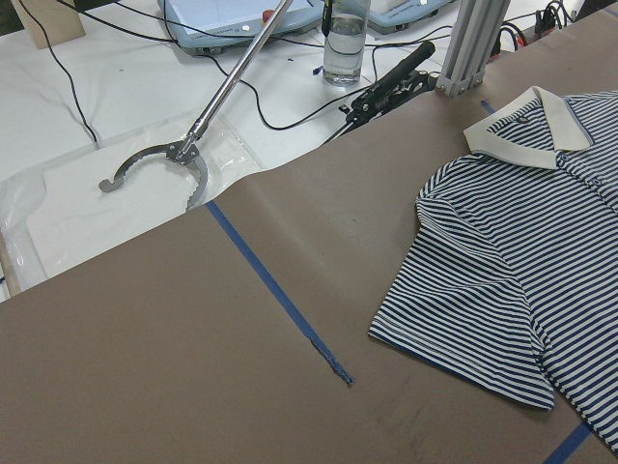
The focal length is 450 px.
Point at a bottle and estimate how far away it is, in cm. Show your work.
Location: (344, 21)
Opposite edges: (325, 40), (364, 44)
Apparent size = √((364 − 325)² + (44 − 40)²) = 39 px
Actual size ≈ 6.8 cm
Depth = focal length × actual size / apparent size = 450 × 6.8 / 39 = 78.5 cm
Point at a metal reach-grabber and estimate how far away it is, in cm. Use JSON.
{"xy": [181, 152], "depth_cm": 67.0}
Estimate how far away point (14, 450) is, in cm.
35.9
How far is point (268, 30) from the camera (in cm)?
81.1
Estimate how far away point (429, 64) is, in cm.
85.7
